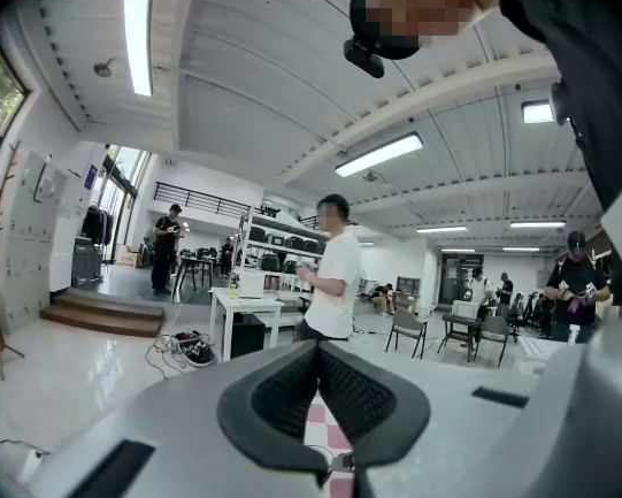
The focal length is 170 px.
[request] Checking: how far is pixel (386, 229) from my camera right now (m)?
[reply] 4.963 m
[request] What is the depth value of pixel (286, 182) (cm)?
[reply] 307.7 cm
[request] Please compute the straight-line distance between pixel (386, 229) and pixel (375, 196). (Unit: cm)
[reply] 177.0 cm
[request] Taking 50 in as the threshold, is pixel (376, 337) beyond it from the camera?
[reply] Yes
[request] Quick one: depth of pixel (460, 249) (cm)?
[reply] 460.2 cm
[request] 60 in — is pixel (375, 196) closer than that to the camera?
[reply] No
